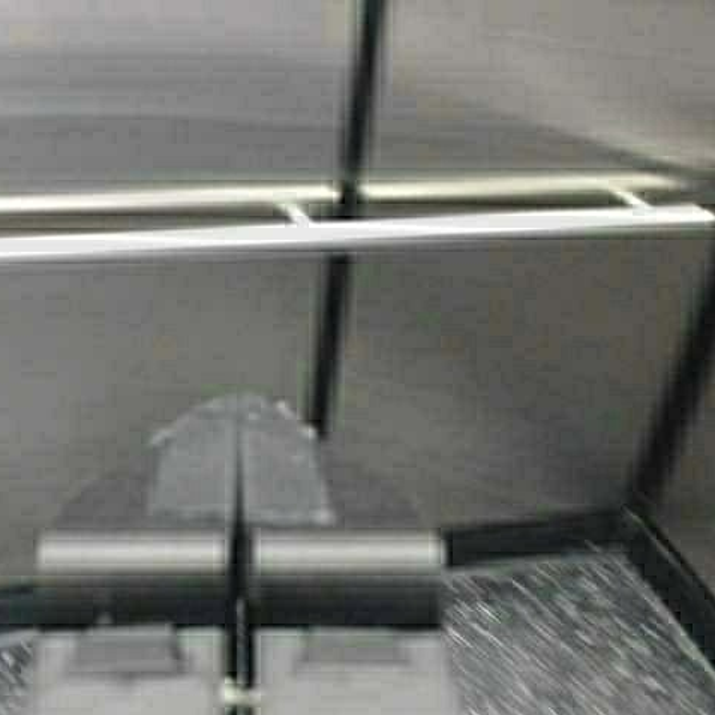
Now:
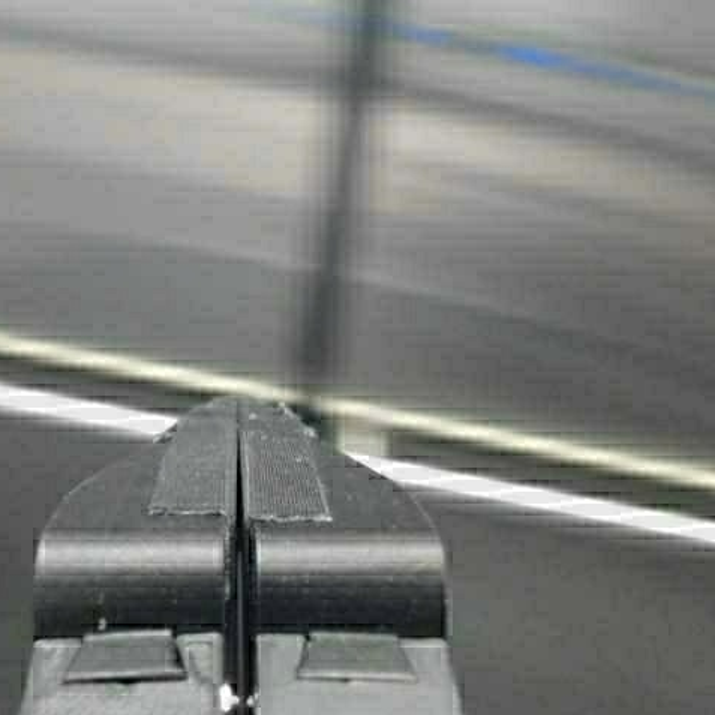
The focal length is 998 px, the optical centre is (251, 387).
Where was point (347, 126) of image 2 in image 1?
out of view
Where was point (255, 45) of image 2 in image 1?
out of view
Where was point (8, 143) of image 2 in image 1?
out of view
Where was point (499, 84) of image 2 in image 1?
out of view
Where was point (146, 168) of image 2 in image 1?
out of view
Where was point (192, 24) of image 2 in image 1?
out of view
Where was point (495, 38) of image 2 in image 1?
out of view
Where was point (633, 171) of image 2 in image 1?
out of view
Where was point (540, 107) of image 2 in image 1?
out of view
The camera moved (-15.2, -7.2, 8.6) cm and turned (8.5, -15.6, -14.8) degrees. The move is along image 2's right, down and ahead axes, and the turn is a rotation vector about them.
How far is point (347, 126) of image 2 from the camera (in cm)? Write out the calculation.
Match in image 1: out of view, so can't triangulate
Depth by eye ≈ 72.7 cm
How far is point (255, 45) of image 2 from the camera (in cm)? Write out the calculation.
Match in image 1: out of view, so can't triangulate
Depth by eye ≈ 69.8 cm
